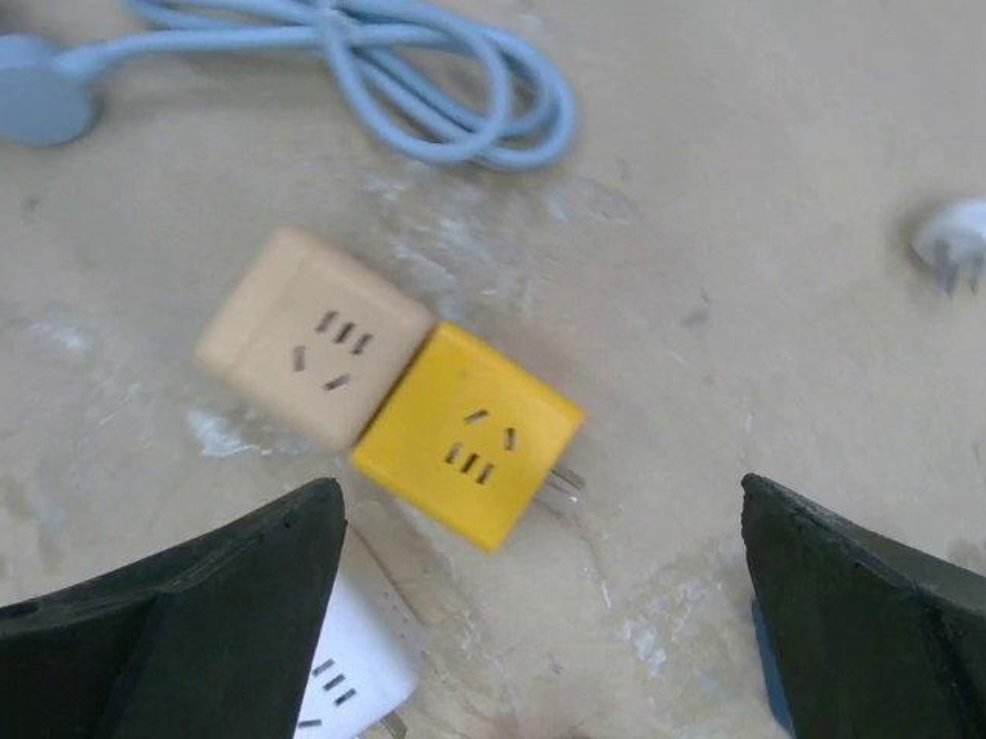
Query: Compared with the beige cube adapter, which side edge of the frame is the pale blue power strip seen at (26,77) farther from, right or left?
Result: right
Query: After mirroring the image left-to-right, on which side of the gripper, left or right, would the beige cube adapter sit?
Result: right
Query: If the pale blue power strip were knocked straight sideways toward the closer of the photo's left and right edges, which edge would it head for, left or right?
Result: left
